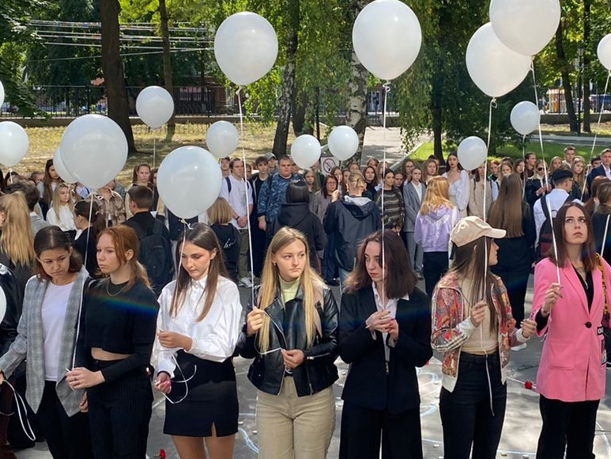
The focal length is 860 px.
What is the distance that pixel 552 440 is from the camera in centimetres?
507

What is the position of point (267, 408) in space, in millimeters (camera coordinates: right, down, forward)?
(-197, 966, 4703)

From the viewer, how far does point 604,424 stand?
6.92 metres

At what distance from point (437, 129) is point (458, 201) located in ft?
40.1

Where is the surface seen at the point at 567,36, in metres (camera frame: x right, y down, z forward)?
(11.81, -8.69, 37.53)

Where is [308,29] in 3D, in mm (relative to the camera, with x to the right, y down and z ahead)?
(75, -3723, 15970)

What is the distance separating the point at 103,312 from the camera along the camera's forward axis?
4.89 m

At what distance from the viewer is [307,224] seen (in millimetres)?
9345

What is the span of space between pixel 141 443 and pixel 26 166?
969 inches

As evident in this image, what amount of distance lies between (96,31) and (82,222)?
39.7m

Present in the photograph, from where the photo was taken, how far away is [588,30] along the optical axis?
98.9 feet

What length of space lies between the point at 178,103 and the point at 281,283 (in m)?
44.9

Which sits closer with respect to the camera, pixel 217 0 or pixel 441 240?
pixel 441 240

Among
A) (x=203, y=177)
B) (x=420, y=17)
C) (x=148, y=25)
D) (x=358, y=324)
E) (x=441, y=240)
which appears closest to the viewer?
(x=358, y=324)

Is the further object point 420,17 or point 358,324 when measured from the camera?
point 420,17

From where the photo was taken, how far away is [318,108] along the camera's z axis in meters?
25.2

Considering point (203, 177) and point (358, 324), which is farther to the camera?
point (203, 177)

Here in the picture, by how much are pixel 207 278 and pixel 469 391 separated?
5.18ft

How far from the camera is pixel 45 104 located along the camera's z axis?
49.6 m

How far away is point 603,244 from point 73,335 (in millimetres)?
5673

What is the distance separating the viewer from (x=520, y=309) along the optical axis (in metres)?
8.97

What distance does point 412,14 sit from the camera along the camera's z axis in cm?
556

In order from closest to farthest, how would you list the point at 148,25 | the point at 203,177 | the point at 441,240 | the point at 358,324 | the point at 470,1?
the point at 358,324 < the point at 203,177 < the point at 441,240 < the point at 470,1 < the point at 148,25
